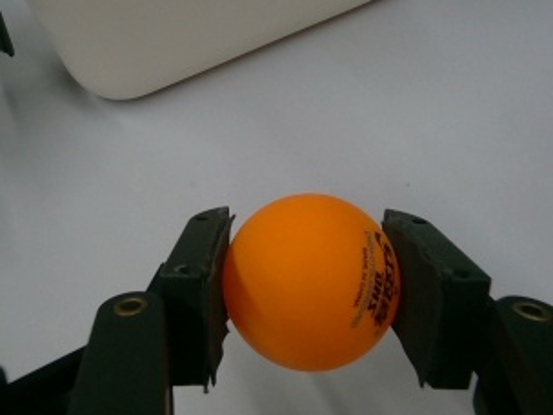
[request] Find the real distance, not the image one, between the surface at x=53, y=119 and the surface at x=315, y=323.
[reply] 22.9 centimeters
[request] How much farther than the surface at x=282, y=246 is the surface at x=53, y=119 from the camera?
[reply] 16.4 centimeters
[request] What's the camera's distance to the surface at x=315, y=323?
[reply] 6.5 centimeters
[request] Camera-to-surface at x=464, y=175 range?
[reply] 19.3 centimeters
